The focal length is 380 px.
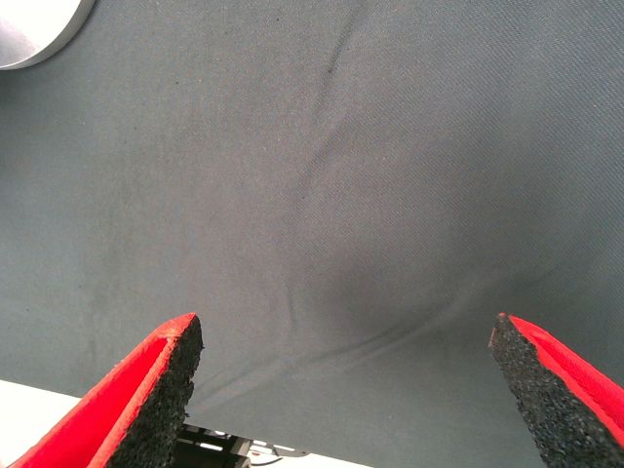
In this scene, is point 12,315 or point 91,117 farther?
point 12,315

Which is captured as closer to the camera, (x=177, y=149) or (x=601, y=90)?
(x=601, y=90)

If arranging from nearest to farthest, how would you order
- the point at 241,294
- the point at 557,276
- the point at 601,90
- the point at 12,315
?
the point at 601,90 < the point at 557,276 < the point at 241,294 < the point at 12,315

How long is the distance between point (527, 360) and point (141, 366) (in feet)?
0.268

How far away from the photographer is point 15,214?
0.202m

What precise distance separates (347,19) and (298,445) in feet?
0.730

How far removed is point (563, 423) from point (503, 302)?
0.374ft

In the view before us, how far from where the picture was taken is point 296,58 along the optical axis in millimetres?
158

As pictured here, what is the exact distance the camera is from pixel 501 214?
165 mm

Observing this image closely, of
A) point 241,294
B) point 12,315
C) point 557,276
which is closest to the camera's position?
point 557,276

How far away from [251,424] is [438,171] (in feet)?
0.578

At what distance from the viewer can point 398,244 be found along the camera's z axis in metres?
0.176

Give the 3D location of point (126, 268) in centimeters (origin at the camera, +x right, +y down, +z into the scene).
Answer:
(-10.2, 1.5, 20.2)

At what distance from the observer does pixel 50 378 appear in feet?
0.767

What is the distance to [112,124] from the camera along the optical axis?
179 mm

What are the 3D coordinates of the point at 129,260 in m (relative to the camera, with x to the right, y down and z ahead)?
(-0.099, 0.011, 0.200)

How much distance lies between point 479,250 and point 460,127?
0.055 m

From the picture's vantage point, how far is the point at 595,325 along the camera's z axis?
173 mm

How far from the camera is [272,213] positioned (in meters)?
0.181

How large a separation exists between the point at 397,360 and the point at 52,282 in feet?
0.647

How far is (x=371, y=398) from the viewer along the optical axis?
203mm

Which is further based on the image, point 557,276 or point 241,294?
point 241,294

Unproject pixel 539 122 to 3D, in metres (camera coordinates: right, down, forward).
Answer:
(0.092, -0.049, 0.152)
